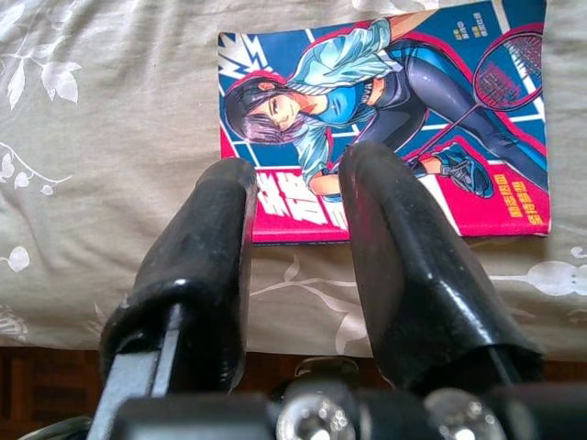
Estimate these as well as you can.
Input: Camera distance of the comic book located at (385, 102)? Tell me briefly.
Output: Estimated at 9.7 inches.
Input: Not the pixel distance, the real one: how far is the spot at pixel (149, 64) from the comic book located at (385, 102)? Tell me briefly.
Output: Close to 7.3 inches.
Input: The spot at pixel (550, 300) — depth? Tell me briefly.
Output: About 9.4 inches from the camera.
Input: If you measured from the camera, would the spot at pixel (149, 64) or the spot at pixel (569, 142) be closer? Answer in a sentence.
Output: The spot at pixel (569, 142) sits closer.
Input: Looking at this photo, would you say the spot at pixel (485, 167) is nearer to the camera than the spot at pixel (228, 109)? Answer yes or no.
Output: Yes
Input: what depth is the spot at pixel (497, 248) at
Tell me briefly.
Output: Approximately 9.4 inches.
Input: The spot at pixel (64, 189) — depth? Answer in a sentence.
Output: It's about 11.8 inches away.
